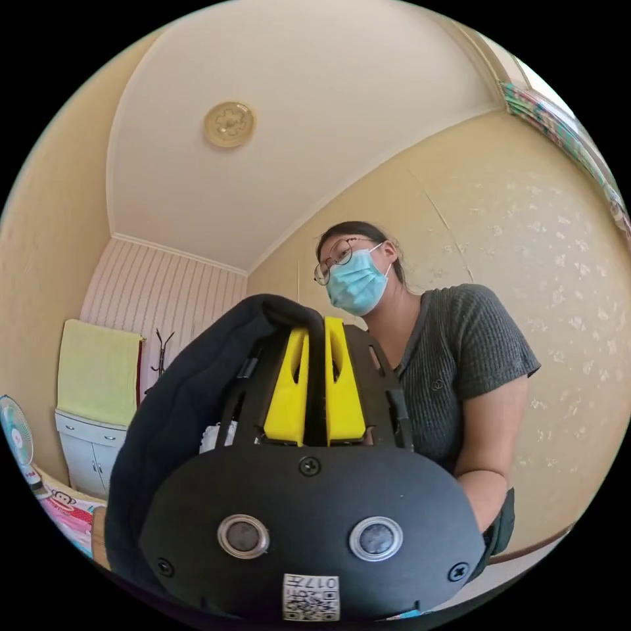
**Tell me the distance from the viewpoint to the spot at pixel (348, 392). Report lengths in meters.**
0.075 m

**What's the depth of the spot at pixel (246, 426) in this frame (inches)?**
2.4 in

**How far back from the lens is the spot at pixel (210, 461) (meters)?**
0.044 m

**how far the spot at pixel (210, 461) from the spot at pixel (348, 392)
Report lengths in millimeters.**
59 mm

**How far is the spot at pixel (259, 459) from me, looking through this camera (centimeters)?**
4.7 cm

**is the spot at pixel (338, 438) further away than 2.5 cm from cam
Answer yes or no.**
Yes

